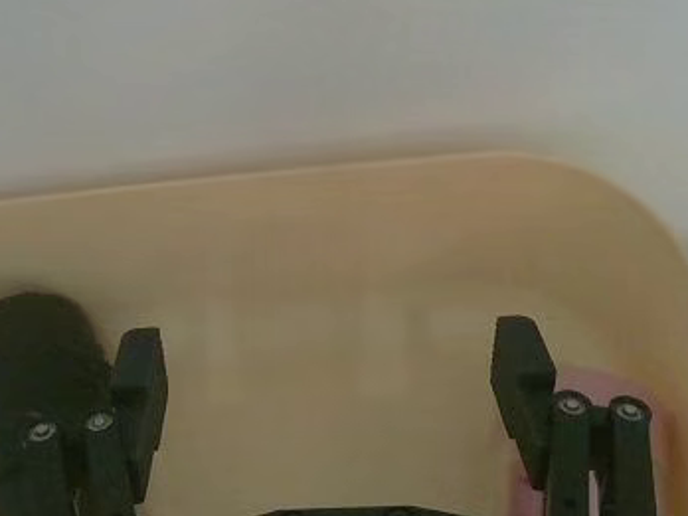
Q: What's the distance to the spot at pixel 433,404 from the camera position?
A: 284 mm
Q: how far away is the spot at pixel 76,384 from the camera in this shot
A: 260 mm
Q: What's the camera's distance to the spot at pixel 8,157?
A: 263 mm
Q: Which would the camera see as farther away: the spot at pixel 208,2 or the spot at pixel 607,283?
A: the spot at pixel 607,283
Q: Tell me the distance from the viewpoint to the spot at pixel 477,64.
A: 243 mm
